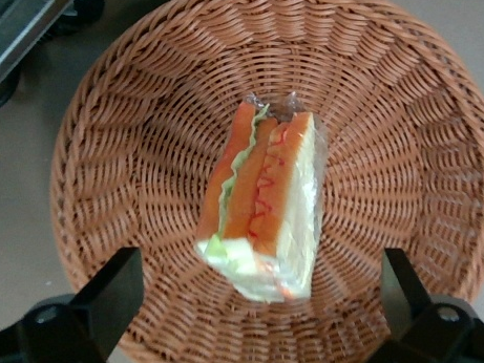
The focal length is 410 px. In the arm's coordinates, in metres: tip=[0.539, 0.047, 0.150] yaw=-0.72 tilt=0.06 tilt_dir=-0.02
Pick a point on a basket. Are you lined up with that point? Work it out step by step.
Basket: at (398, 79)
Spot straight below the gripper: (266, 240)
Offset right in the picture ≈ 0.091 m
Offset up in the picture ≈ 0.068 m
Picture right, in the arm's axes = (cos(yaw), sin(yaw)) = (cos(-0.72), sin(-0.72)) = (0.752, -0.659)
Picture up, in the arm's axes = (-sin(yaw), cos(yaw)) = (0.659, 0.752)
Move = offset right × picture right + offset up × picture up = 0.091 × (0.752, -0.659) + 0.068 × (0.659, 0.752) = (0.113, -0.009) m
Target = tip + move = (0.539, 0.047) + (0.113, -0.009) = (0.652, 0.038) m
Distance to move = √(0.113² + (-0.009)²) = 0.113 m
Lined up (within 0.02 m)? 0.113 ≥ 0.02, so no
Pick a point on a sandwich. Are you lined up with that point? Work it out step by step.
Sandwich: at (261, 199)
Spot straight below the gripper: (266, 240)
Offset right in the picture ≈ -0.002 m
Offset up in the picture ≈ 0.011 m
Picture right, in the arm's axes = (cos(yaw), sin(yaw)) = (cos(-0.72), sin(-0.72)) = (0.752, -0.659)
Picture up, in the arm's axes = (-sin(yaw), cos(yaw)) = (0.659, 0.752)
Move = offset right × picture right + offset up × picture up = -0.002 × (0.752, -0.659) + 0.011 × (0.659, 0.752) = (0.006, 0.010) m
Target = tip + move = (0.539, 0.047) + (0.006, 0.010) = (0.545, 0.057) m
Distance to move = √(0.006² + 0.010²) = 0.012 m
Lined up (within 0.02 m)? 0.012 < 0.02, so yes
